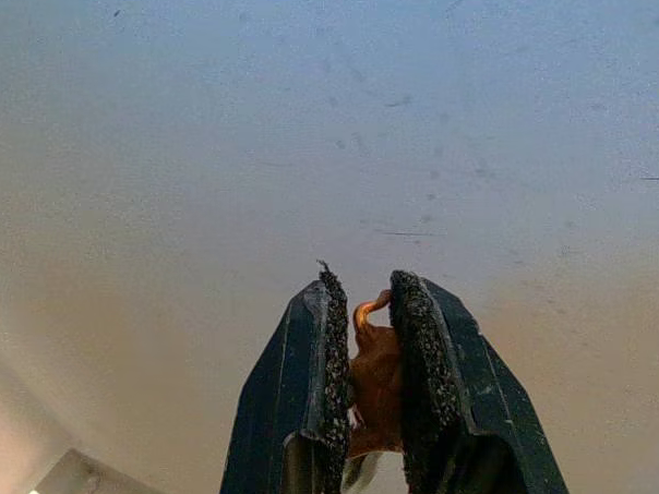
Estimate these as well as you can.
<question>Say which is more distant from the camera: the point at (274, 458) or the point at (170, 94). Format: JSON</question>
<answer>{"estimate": "point at (170, 94)"}</answer>
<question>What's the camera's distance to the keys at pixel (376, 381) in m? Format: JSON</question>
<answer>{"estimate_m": 0.096}</answer>
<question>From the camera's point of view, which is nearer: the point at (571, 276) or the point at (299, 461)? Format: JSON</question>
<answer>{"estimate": "point at (299, 461)"}</answer>
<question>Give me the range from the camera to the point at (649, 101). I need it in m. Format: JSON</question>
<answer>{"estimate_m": 0.122}</answer>
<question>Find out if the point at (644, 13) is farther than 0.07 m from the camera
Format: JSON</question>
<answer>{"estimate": true}</answer>
